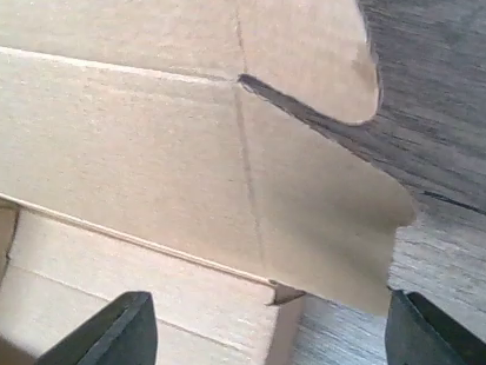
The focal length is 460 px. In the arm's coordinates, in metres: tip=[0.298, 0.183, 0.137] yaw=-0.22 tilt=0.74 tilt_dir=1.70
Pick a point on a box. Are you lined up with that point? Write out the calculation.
Box: pixel (5, 277)
Spot straight below the gripper: (350, 293)
Gap right in the image ≈ -0.203 m
Gap up in the image ≈ 0.005 m
Image right, in the arm's axes = (cos(yaw), sin(yaw)) = (cos(-0.22), sin(-0.22)) = (0.976, -0.218)
Image up, in the arm's axes = (-sin(yaw), cos(yaw)) = (0.218, 0.976)
Move = gap right × image right + gap up × image up = -0.203 × (0.976, -0.218) + 0.005 × (0.218, 0.976) = (-0.197, 0.049) m
Goal = tip + move = (0.298, 0.183) + (-0.197, 0.049) = (0.101, 0.232) m
Length of the move = √((-0.197)² + 0.049²) = 0.203 m
Lined up (within 0.02 m)? 0.203 ≥ 0.02, so no
